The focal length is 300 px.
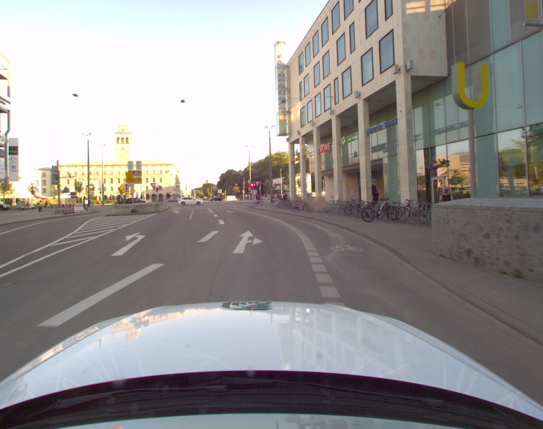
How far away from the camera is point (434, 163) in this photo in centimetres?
2253

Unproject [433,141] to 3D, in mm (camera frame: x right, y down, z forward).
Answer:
(11526, -5306, 22747)

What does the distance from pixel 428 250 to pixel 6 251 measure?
35.3 ft

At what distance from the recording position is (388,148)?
91.1 ft

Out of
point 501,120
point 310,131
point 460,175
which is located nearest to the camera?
point 501,120

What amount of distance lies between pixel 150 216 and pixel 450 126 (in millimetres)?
21417

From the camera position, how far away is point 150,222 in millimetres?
15752

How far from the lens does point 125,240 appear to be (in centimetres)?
933

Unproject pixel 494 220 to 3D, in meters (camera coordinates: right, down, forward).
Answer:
(3.77, 0.07, 5.61)

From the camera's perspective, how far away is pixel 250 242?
8.98 m

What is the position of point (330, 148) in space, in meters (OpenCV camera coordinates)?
(5.94, -6.86, 31.67)

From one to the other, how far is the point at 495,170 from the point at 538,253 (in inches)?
646

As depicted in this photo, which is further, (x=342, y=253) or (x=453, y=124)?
(x=453, y=124)

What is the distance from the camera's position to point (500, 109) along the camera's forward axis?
1785 cm

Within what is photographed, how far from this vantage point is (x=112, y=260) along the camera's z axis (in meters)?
6.36

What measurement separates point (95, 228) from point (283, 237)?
902 cm

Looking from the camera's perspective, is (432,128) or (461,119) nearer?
(461,119)

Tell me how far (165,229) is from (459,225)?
10.0m

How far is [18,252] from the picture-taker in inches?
288

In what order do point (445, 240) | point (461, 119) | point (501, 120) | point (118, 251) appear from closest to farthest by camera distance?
point (445, 240)
point (118, 251)
point (501, 120)
point (461, 119)

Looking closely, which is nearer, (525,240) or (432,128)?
(525,240)

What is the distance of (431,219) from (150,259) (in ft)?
20.5

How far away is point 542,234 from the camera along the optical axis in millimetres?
4935
